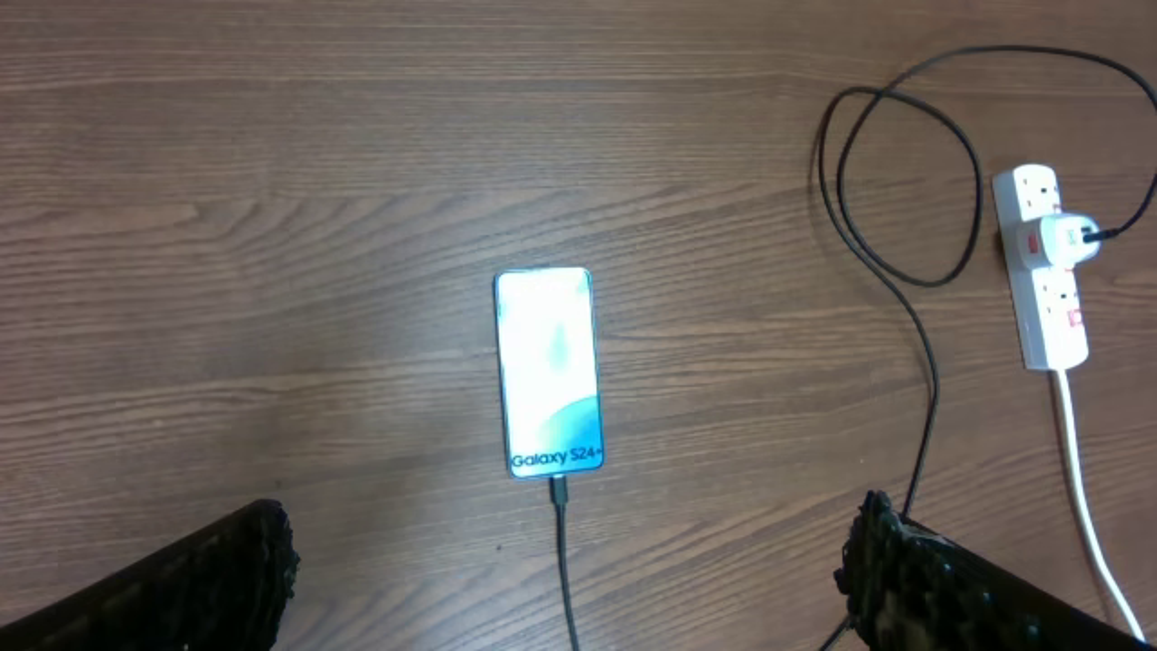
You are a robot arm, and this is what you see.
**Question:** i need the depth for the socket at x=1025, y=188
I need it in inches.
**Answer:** About 22.9 inches.

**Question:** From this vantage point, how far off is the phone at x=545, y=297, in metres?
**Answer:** About 0.455 metres.

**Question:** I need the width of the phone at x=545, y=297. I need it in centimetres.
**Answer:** About 7.3 centimetres.

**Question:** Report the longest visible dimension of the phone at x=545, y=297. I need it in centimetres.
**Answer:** About 15.9 centimetres.

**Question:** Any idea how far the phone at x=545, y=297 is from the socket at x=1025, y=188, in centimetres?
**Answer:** About 50.4 centimetres.

